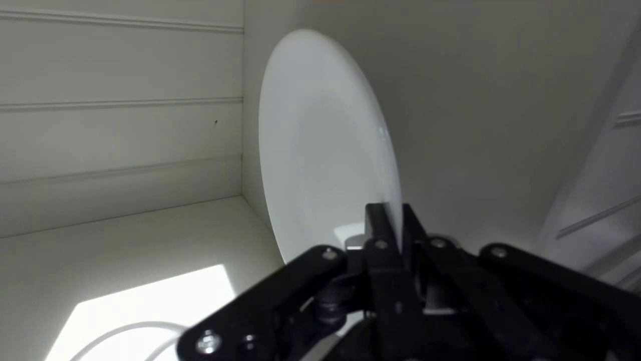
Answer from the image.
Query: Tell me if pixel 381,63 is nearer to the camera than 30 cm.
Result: Yep.
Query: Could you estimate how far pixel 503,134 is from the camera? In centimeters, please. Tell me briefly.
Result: Roughly 14.0 cm from the viewpoint.
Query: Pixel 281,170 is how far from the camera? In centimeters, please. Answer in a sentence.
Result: It's about 26.0 cm away.
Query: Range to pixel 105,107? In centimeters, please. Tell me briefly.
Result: Close to 30.6 cm.
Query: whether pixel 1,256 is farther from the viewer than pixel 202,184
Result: Nope.
